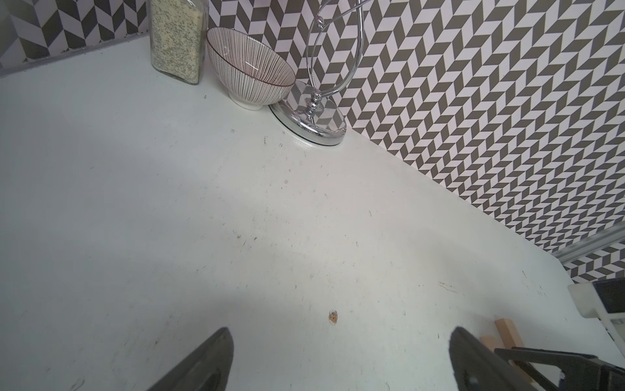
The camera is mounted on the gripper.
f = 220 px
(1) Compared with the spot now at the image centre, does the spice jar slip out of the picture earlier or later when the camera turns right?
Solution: earlier
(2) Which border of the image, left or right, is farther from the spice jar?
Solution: right
